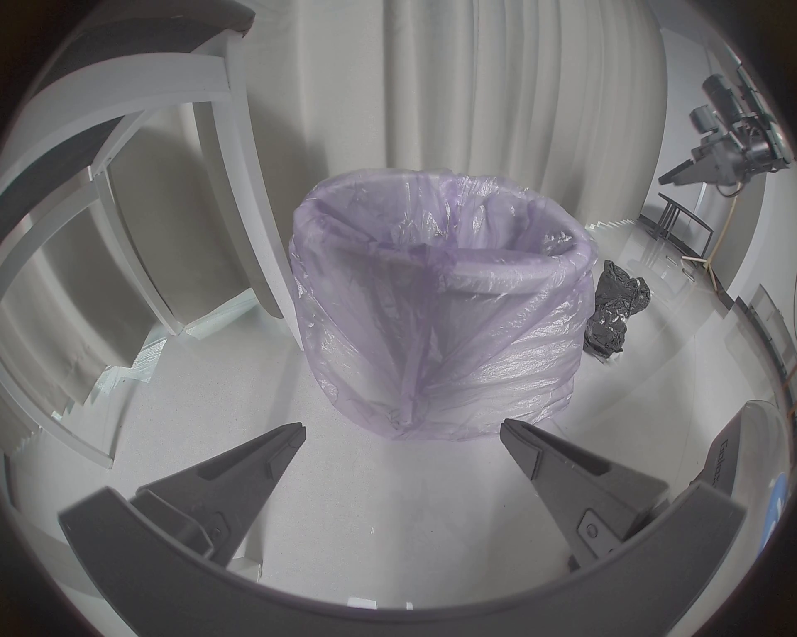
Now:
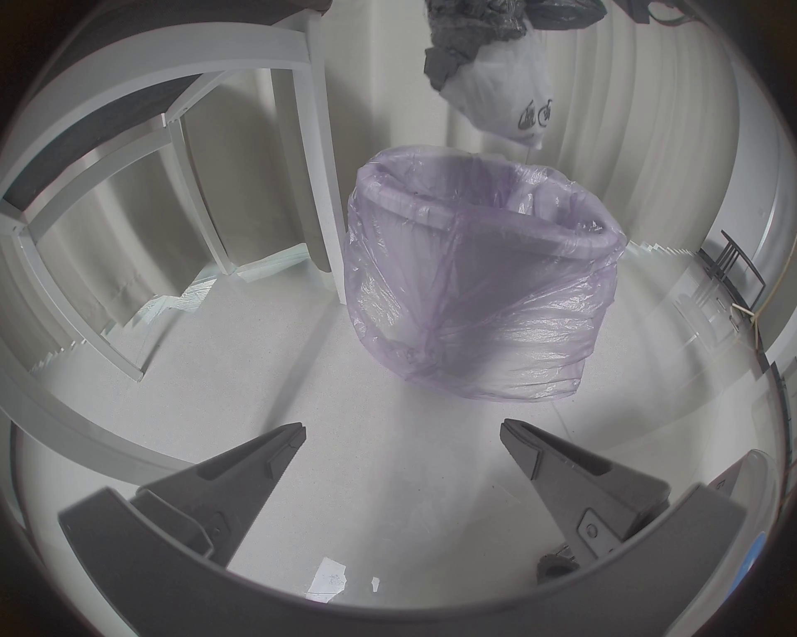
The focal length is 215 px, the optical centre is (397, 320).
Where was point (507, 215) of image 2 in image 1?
[484, 255]
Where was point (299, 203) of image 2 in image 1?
[238, 248]
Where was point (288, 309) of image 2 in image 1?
[246, 365]
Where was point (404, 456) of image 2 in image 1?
[407, 502]
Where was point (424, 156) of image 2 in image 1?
[367, 182]
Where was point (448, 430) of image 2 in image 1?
[445, 463]
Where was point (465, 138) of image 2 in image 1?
[405, 151]
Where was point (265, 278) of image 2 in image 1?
[216, 333]
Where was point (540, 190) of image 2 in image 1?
[492, 201]
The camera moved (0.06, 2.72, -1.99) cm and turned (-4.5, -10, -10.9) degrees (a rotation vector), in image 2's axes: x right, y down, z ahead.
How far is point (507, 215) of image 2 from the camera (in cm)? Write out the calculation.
In image 1: (484, 255)
Lens distortion: too large to triangulate
Depth by eye ≈ 9.4 cm
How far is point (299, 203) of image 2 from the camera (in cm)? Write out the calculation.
In image 1: (238, 248)
Lens distortion: too large to triangulate
Depth by eye ≈ 33.2 cm
